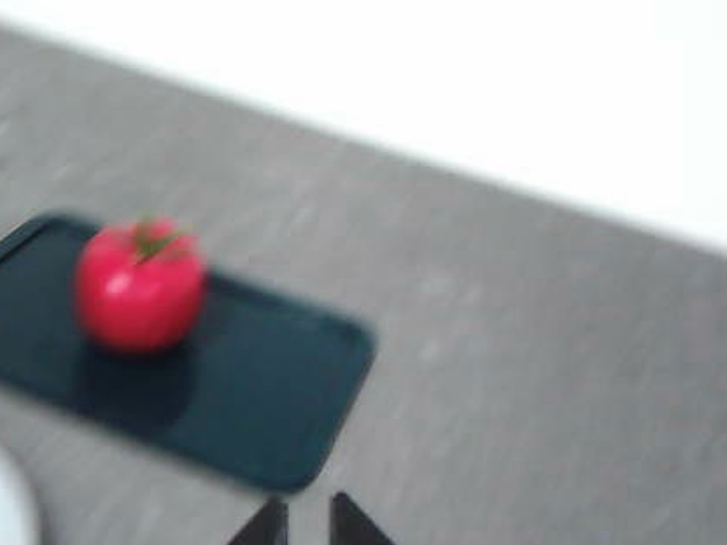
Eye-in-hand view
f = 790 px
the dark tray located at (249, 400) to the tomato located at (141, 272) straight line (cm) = 9.9
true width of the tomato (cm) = 7.5
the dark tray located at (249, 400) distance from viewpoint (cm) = 47.5
